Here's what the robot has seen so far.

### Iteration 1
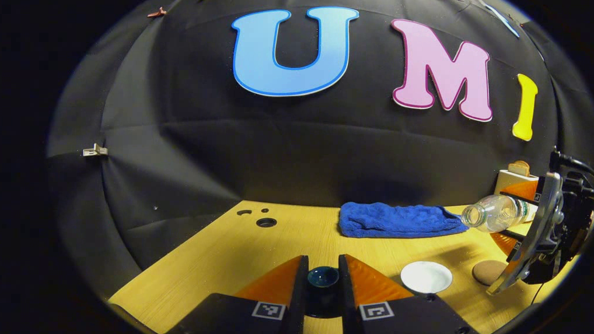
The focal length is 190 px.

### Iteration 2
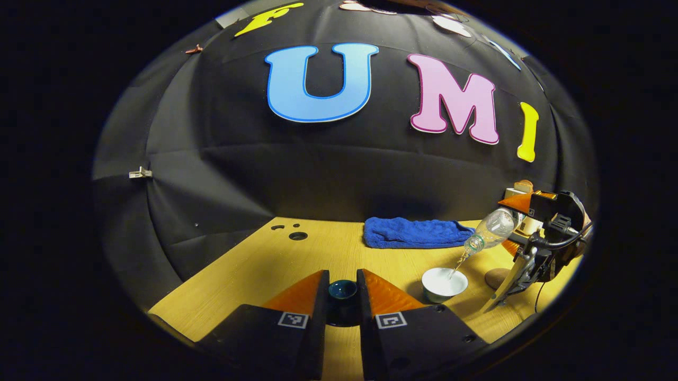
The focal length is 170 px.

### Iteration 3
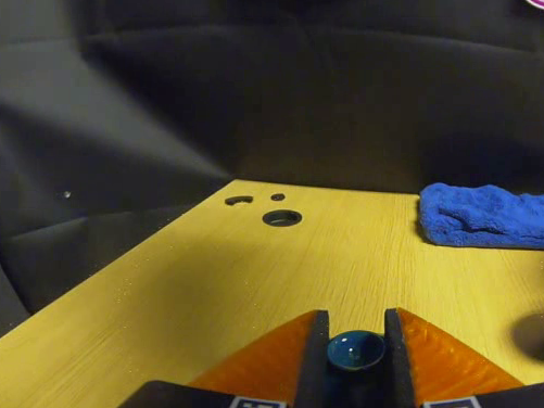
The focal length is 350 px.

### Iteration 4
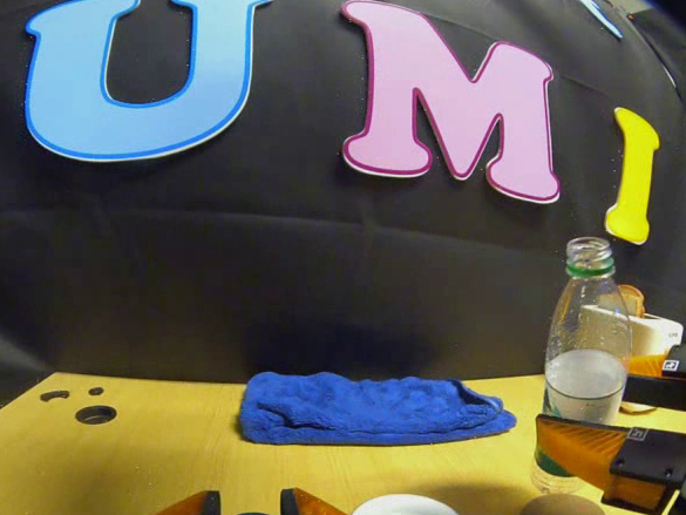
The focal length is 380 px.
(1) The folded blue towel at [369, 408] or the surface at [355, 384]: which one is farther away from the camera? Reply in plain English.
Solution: I'd go with the surface at [355, 384].
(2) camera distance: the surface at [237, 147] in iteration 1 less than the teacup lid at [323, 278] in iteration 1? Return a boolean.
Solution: false
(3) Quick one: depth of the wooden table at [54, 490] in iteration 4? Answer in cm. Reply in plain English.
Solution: Roughly 19.1 centimetres from the viewpoint.
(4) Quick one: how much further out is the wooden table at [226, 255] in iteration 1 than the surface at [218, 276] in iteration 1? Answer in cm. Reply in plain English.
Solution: About 6.5 centimetres further away.
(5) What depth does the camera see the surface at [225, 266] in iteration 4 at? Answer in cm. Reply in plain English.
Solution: 45.5 centimetres.
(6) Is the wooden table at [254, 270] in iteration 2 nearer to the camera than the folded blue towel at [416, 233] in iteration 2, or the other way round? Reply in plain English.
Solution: It looks like the wooden table is nearer.
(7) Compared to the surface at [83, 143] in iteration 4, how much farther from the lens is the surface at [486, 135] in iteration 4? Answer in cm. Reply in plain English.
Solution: 13.7 centimetres more distance.
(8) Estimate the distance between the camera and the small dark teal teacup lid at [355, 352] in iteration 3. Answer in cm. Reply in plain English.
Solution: Roughly 12.8 centimetres from the viewpoint.
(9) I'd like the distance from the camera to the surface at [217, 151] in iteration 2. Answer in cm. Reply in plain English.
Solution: Maybe 43.4 centimetres.
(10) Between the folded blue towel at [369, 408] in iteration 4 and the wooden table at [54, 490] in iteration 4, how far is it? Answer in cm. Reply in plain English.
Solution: 38.1 centimetres
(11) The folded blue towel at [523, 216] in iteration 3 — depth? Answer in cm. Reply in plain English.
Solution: Depth: 39.0 centimetres.
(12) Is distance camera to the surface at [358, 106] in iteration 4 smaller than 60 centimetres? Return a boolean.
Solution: true
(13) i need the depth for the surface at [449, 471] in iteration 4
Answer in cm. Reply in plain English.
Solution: Depth: 32.5 centimetres.
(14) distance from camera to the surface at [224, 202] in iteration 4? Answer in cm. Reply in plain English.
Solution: About 43.1 centimetres.
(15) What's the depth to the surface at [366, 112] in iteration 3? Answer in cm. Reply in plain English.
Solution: About 46.7 centimetres.
